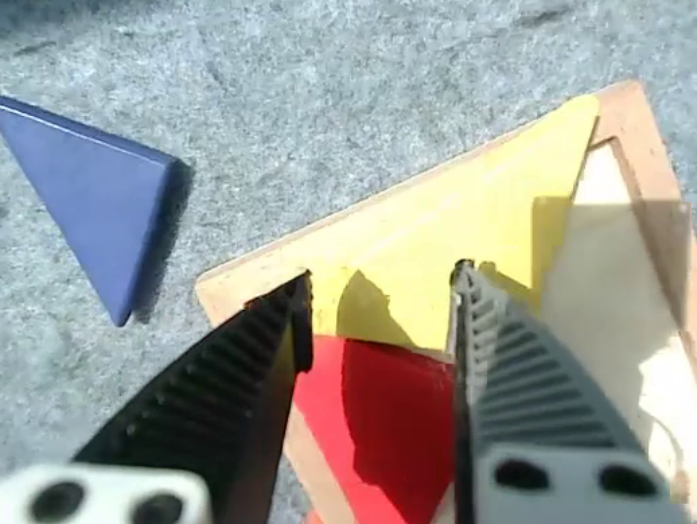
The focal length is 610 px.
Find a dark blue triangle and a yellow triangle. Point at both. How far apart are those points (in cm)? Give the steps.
Dark blue triangle: at (98, 195), depth ≈ 15.1 cm
Yellow triangle: at (482, 216), depth ≈ 15.2 cm
Gap across the image ≈ 9.5 cm
Depth gap = 15.2 − 15.1 = 0.1 cm
Straight-line distance = √(gap across the image² + depth gap²) = √(9.5² + 0.1²) = 9.5 cm
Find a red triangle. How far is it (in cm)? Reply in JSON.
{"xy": [381, 411], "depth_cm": 16.5}
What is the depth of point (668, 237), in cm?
15.2
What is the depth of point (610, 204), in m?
0.153
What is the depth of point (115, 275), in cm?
15.6
